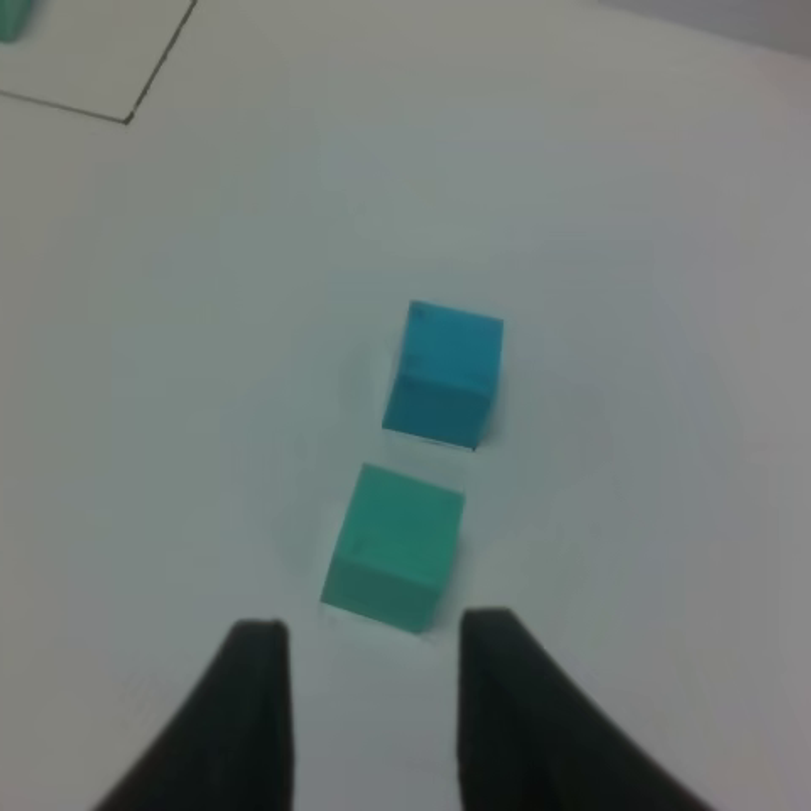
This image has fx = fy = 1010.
how far do I still have to push forward to be even with the blue cube near (448, 367)
[mm] Roughly is fine.
284mm ahead.
Along the tool's pointing axis, how far past the tip is the teal cube near (394, 544) in mm? Roughly is fine.
I'd say 214mm.
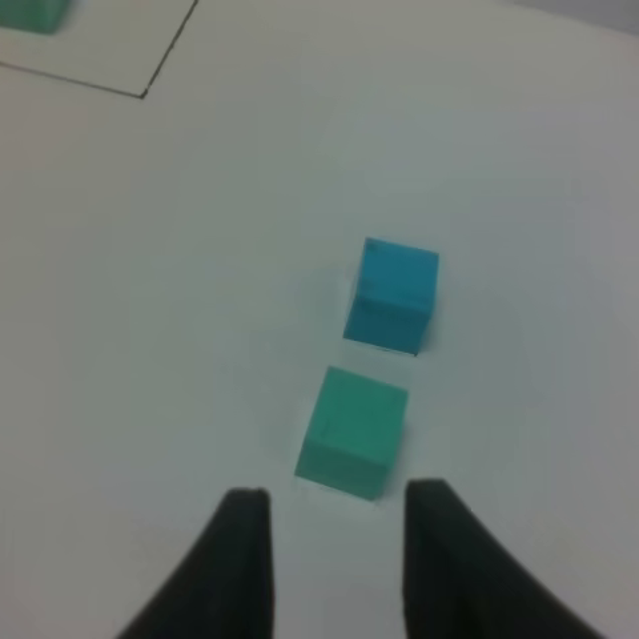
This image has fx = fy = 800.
how far do I still have to push forward to be even with the teal cube near (354, 431)
[mm] Roughly is fine.
213mm ahead.
Along the tool's pointing axis, how far past the tip is the blue cube near (396, 292) in mm? Roughly is fine.
I'd say 283mm.
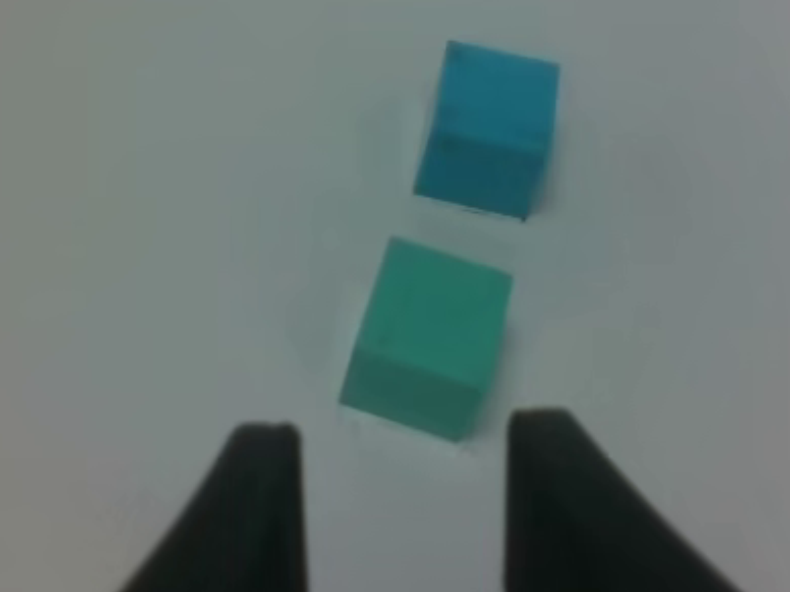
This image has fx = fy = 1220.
how far do I still have to push forward to be even with the blue cube near (491, 131)
[mm] Roughly is fine.
281mm ahead.
Along the tool's pointing axis, how far past the tip is the teal cube near (426, 336) in mm? Roughly is fine.
I'd say 214mm.
